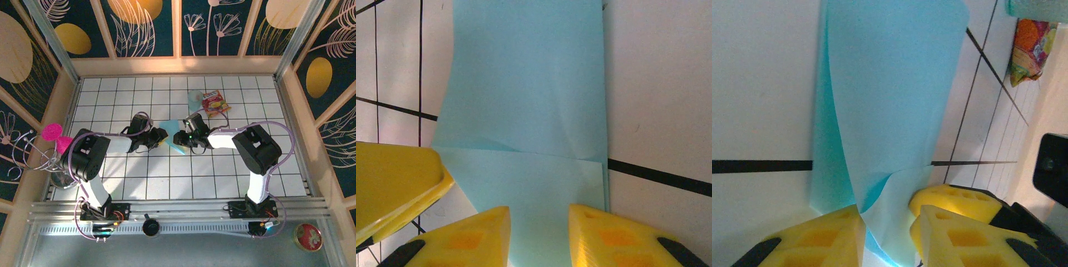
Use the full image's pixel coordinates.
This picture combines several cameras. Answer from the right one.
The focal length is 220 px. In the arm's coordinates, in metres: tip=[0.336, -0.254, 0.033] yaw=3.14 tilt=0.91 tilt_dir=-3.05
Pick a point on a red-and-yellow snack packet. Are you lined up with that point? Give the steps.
Red-and-yellow snack packet: at (1030, 50)
Where the gripper would land if lowered vertically: (855, 194)
Error right in the image ≈ 0.251 m
Error up in the image ≈ 0.061 m
Image right, in the arm's axes = (cos(yaw), sin(yaw)) = (cos(3.14), sin(3.14)) = (-1.000, 0.002)
Image up, in the arm's axes = (-sin(yaw), cos(yaw)) = (-0.002, -1.000)
Move = error right · image right + error up · image up = 0.251 · (-1.000, 0.002) + 0.061 · (-0.002, -1.000) = (-0.251, -0.060) m
Goal = tip + move = (0.336, -0.254) + (-0.251, -0.060) = (0.085, -0.314) m
Length of the move = √((-0.251)² + (-0.060)²) = 0.258 m
Lined up (within 0.02 m)? 0.258 ≥ 0.02, so no
